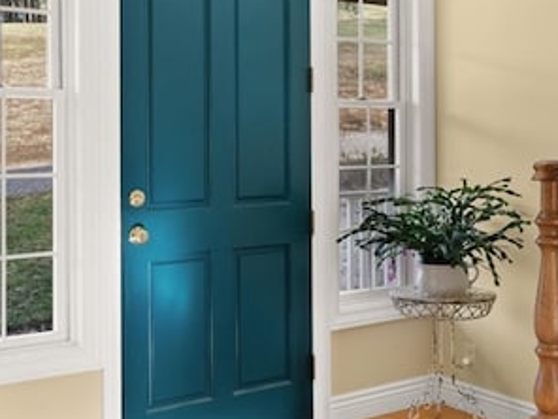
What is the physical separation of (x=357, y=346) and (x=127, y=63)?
5.54ft

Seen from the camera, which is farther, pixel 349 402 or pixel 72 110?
pixel 349 402

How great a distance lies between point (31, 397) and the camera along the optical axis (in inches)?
122

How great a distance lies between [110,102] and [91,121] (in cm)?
10

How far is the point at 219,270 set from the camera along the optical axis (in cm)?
355

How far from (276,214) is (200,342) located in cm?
63

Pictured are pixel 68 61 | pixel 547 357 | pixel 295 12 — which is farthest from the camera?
pixel 295 12

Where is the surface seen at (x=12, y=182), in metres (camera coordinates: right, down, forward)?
(-0.96, -0.10, 3.10)

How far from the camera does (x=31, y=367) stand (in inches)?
122

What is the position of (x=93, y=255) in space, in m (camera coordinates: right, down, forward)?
(-0.69, 0.17, 3.20)

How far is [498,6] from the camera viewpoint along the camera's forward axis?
3916 millimetres

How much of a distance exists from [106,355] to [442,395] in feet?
5.82

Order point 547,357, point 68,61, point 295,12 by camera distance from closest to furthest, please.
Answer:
point 547,357 → point 68,61 → point 295,12

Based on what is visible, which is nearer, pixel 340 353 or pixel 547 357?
pixel 547 357

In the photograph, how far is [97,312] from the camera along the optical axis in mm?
3214

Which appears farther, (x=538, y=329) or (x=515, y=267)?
(x=515, y=267)

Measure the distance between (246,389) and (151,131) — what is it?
116 cm

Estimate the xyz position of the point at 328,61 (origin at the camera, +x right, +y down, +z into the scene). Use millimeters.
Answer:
(220, -654, 3818)

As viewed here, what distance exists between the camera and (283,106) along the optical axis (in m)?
3.70

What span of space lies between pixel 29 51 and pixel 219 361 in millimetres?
1440

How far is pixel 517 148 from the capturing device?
3870 millimetres

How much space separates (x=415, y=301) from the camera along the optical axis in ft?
11.9

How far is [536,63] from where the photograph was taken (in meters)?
3.77
